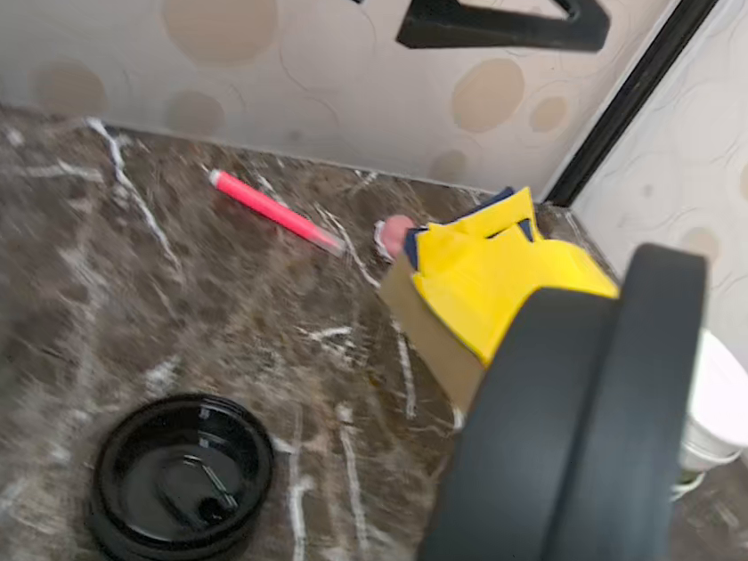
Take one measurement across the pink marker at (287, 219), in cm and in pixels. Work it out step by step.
Physical size ≈ 13.6 cm
Edges: (209, 174), (344, 251)
Size in the image = √((344 - 209)² + (251 - 174)²) = 155 px
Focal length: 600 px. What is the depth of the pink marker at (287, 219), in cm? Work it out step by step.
Depth = focal length · physical size / size in the image = 600 · 13.6 / 155 = 52.6 cm
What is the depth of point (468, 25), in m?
0.213
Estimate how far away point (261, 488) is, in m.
0.324
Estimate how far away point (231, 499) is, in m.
0.325
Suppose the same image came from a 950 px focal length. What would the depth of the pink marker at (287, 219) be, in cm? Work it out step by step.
Depth = focal length · physical size / size in the image = 950 · 13.6 / 155 = 83.4 cm
